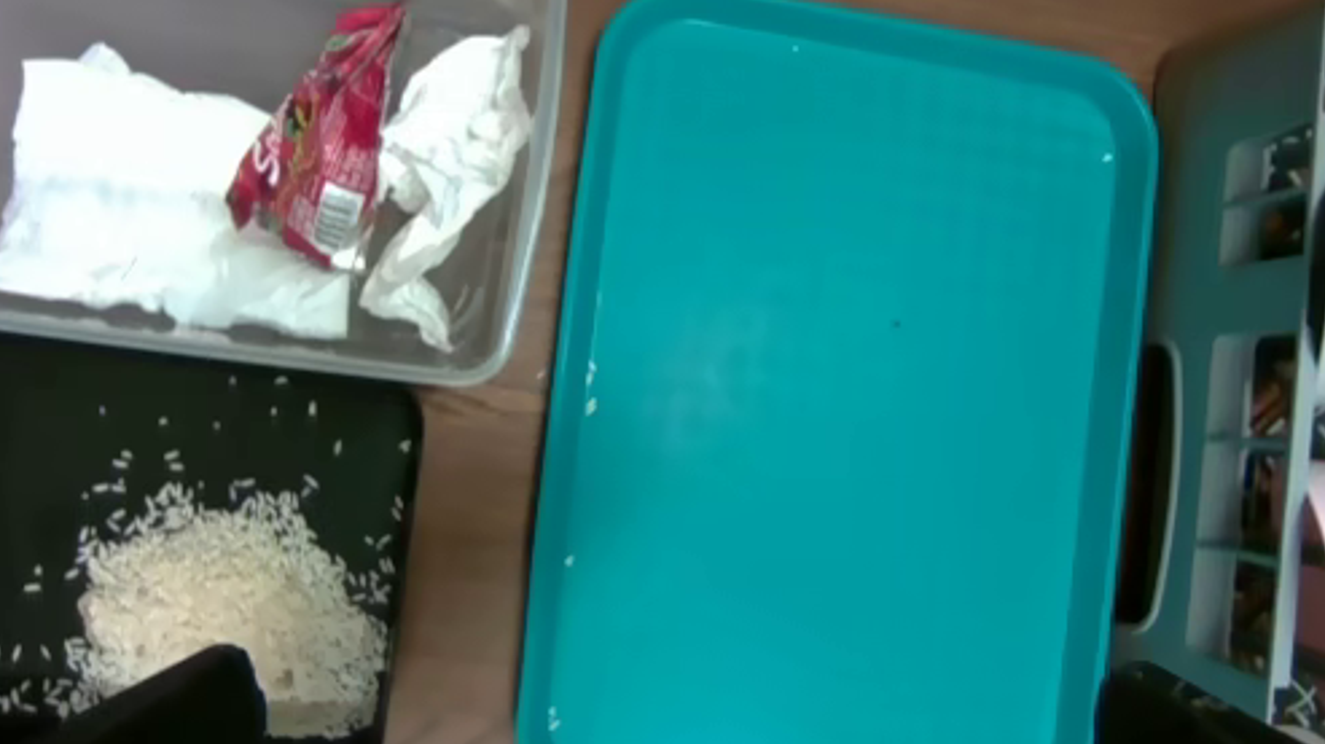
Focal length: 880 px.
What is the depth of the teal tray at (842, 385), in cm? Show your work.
True size ≈ 30.5 cm
Edge pixels: (551, 391), (1128, 455)
Apparent size = √((1128 - 551)² + (455 - 391)²) = 581 px
Depth = focal length × true size / apparent size = 880 × 30.5 / 581 = 46.2 cm
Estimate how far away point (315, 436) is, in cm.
41.0
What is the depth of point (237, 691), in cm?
9.1
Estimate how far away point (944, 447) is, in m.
0.46
